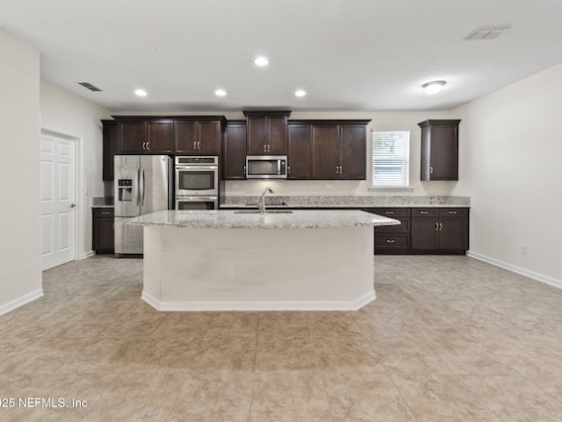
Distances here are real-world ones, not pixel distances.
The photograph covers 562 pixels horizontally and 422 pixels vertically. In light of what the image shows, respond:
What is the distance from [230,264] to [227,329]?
632 millimetres

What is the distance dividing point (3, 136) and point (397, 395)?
385 centimetres

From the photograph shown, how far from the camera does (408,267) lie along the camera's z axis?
4.76 metres

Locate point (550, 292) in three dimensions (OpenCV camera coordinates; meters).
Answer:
(3.04, 0.91, 3.53)

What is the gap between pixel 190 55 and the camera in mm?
3649

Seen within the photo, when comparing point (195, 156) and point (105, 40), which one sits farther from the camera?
point (195, 156)

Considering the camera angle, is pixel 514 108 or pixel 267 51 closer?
pixel 267 51

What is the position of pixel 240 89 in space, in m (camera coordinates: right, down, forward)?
(-0.59, -1.78, 4.78)

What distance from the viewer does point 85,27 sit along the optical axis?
3.05m

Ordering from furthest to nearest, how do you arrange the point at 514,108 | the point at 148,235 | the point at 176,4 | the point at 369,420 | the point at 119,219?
the point at 119,219 → the point at 514,108 → the point at 148,235 → the point at 176,4 → the point at 369,420

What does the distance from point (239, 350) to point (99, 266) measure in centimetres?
357

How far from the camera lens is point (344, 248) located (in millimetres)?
3042

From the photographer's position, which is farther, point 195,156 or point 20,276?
point 195,156

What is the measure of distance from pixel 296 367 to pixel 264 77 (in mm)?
3561

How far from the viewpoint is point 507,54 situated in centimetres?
349

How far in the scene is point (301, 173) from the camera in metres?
5.88

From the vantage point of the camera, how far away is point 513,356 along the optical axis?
2133 millimetres

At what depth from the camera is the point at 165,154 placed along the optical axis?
5746mm

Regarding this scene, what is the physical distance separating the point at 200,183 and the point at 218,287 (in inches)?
114

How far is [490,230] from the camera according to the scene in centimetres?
500

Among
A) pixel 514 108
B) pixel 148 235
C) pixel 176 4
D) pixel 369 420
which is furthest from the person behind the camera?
pixel 514 108

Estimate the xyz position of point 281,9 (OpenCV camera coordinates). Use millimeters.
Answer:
(3, -1663, 2678)

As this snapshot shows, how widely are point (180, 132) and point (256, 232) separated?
3.47 metres
